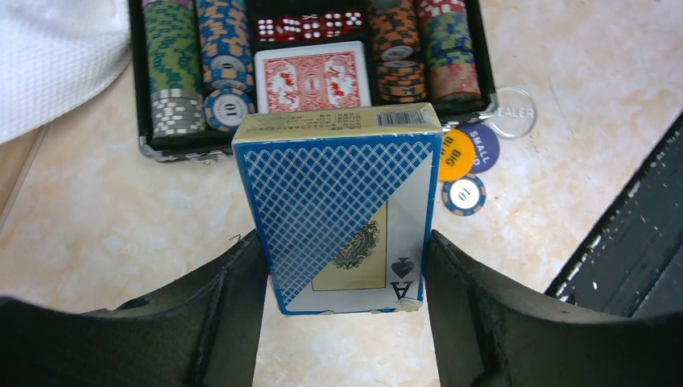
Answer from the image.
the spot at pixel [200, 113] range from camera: 11.1 inches
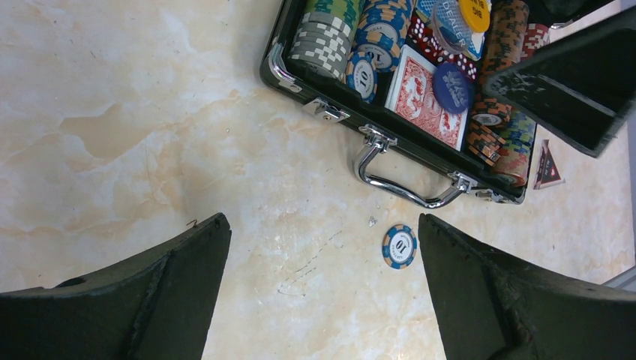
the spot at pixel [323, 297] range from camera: 10.0 inches
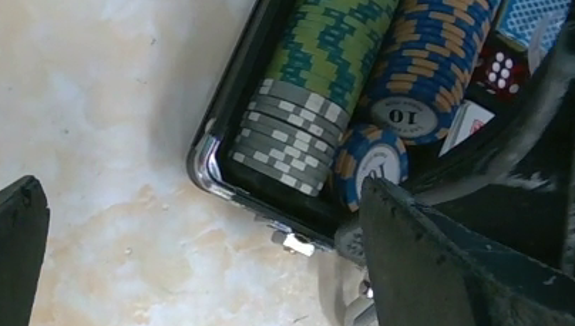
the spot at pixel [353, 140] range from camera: 10.2 inches
